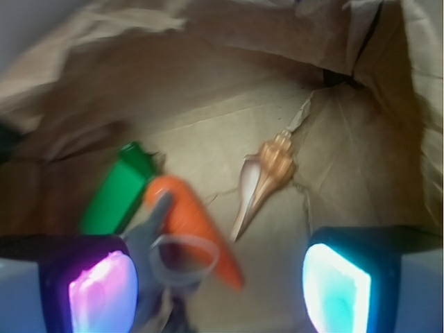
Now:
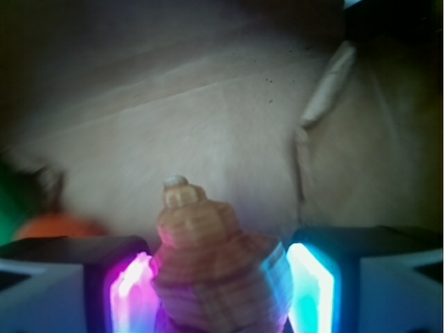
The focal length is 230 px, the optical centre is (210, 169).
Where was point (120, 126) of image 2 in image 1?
[196, 130]
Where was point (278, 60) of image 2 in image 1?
[285, 95]
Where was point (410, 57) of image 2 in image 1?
[360, 95]
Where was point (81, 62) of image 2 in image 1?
[178, 96]
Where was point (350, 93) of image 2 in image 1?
[325, 114]
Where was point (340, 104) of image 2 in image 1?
[319, 121]
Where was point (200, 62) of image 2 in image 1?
[241, 96]
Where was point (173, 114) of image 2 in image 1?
[225, 124]
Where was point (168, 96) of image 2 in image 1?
[222, 115]
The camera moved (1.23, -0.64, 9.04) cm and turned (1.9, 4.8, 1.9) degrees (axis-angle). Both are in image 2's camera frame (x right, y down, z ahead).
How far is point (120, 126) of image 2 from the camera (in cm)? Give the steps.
In image 1: (196, 130)
Lens distortion: small
Without the rotation = (196, 130) rotated by (-1.9, -4.8, -1.9) degrees = (175, 138)
Parallax in x = 175 − 120 = 55 px
Pixels from centre = 175 − 210 = -35 px
Depth = (focal length × move right − pixels from centre × move ahead) / parallax = (230 × 1.23 − (-35) × 9.04) / 55 = (282.9 − (-316.4)) / 55 = 599.3 / 55 = 10.9 cm
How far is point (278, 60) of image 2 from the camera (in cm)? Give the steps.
In image 1: (285, 95)
Lens distortion: small
Without the rotation = (285, 95) rotated by (-1.9, -4.8, -1.9) degrees = (261, 103)
Parallax in y = 103 − 60 = 43 px
Pixels from centre = 103 − 169 = -66 px
Depth = (focal length × move down − pixels from centre × move ahead) / parallax = (230 × (-0.64) − (-66) × 9.04) / 43 = (-147.2 − (-596.64)) / 43 = 449.44 / 43 = 10.5 cm
